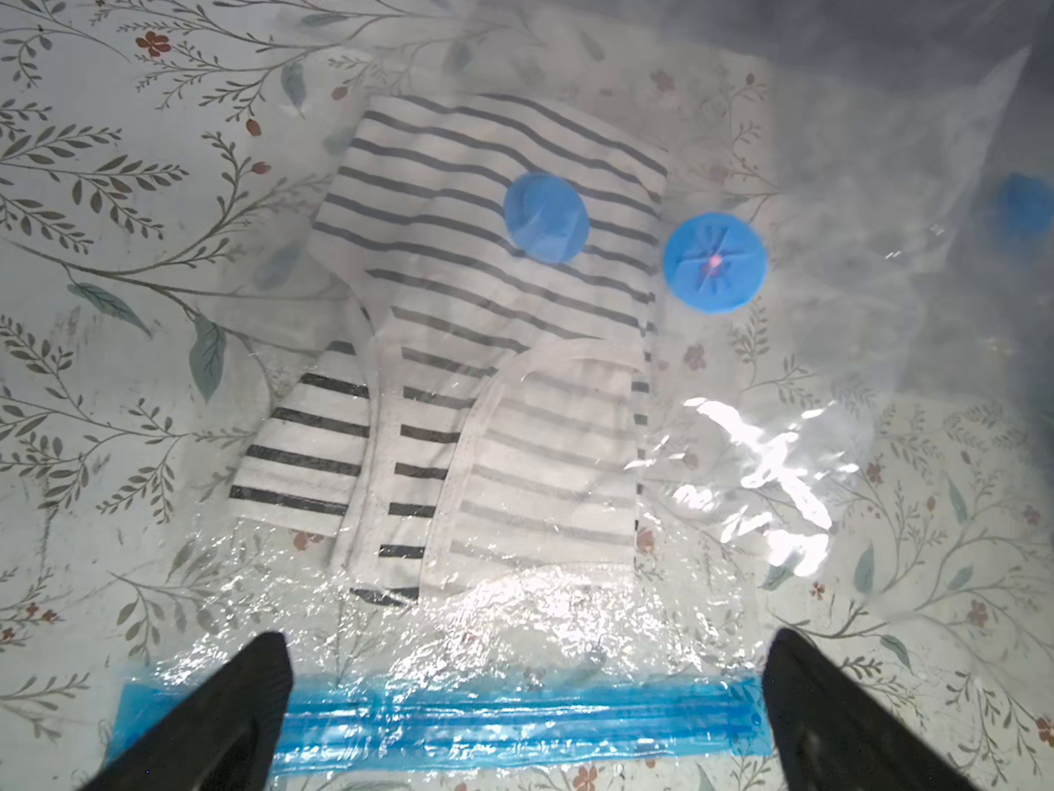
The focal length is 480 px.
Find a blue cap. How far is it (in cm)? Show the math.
Location: (546, 212)
Opposite edges: (514, 182), (579, 252)
Size in pixels = √((579 - 514)² + (252 - 182)²) = 96 px
Actual size ≈ 5.6 cm
Depth = focal length × actual size / size in pixels = 480 × 5.6 / 96 = 28.0 cm
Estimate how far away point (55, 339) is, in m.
0.219
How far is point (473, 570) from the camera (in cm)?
24.0
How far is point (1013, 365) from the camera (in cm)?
37.6
